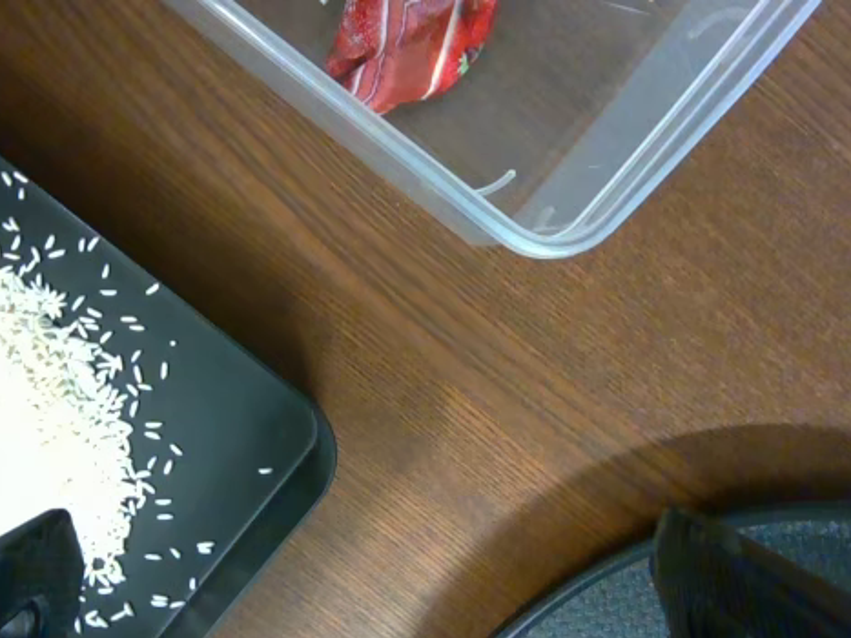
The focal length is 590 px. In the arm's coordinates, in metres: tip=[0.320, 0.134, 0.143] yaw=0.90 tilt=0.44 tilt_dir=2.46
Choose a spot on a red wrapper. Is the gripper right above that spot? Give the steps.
Red wrapper: pixel (409, 46)
Going straight down, the gripper lands at: (368, 403)
Gap right in the picture ≈ 0.013 m
Gap up in the picture ≈ 0.136 m
Picture right, in the arm's axes = (cos(yaw), sin(yaw)) = (cos(0.90), sin(0.90)) = (0.622, 0.783)
Picture up, in the arm's axes = (-sin(yaw), cos(yaw)) = (-0.783, 0.622)
Move = gap right * picture right + gap up * picture up = 0.013 * (0.622, 0.783) + 0.136 * (-0.783, 0.622) = (-0.098, 0.095) m
Target = tip + move = (0.320, 0.134) + (-0.098, 0.095) = (0.222, 0.229) m
Distance to move = sqrt((-0.098)^2 + 0.095^2) = 0.136 m
Lined up (within 0.02 m)? 0.136 >= 0.02, so no
